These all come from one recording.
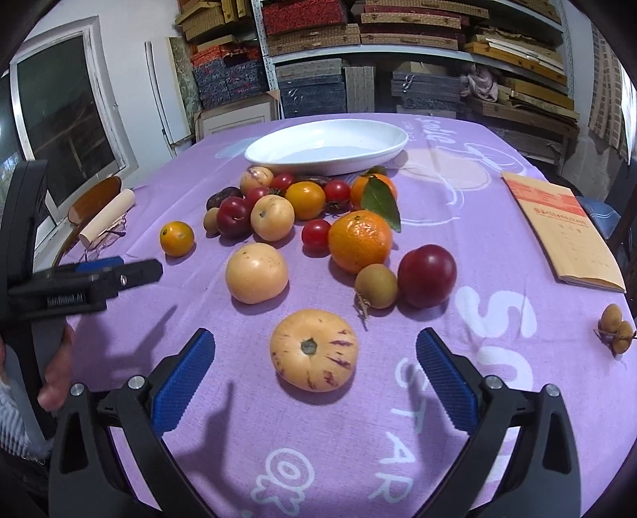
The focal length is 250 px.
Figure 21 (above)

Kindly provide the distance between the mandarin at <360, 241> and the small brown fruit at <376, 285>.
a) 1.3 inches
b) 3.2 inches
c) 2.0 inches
a
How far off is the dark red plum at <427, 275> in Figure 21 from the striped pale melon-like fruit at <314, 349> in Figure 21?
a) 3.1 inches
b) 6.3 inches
a
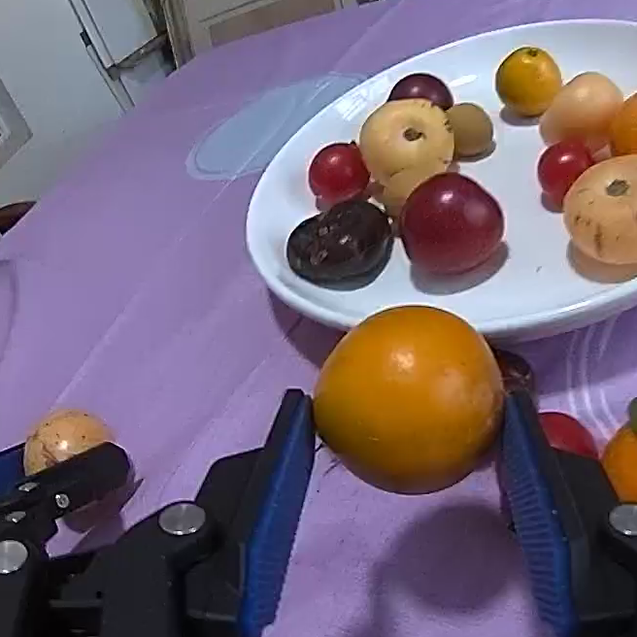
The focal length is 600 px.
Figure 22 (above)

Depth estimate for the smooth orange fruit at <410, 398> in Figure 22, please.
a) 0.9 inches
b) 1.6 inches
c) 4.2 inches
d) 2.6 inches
c
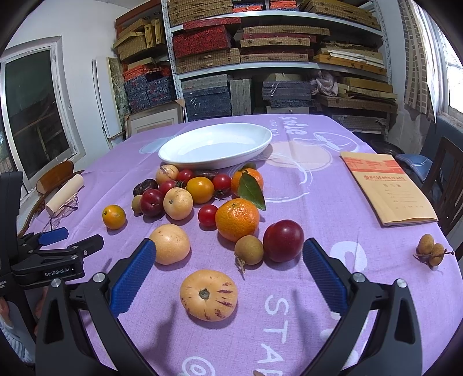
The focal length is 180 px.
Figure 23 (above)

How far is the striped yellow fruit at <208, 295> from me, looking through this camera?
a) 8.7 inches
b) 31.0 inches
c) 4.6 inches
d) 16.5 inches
c
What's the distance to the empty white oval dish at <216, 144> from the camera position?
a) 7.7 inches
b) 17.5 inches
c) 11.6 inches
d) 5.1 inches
b
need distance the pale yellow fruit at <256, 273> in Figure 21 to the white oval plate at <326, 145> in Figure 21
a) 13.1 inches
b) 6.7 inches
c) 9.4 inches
a
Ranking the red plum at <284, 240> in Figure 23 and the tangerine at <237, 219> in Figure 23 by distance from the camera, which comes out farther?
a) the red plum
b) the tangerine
b
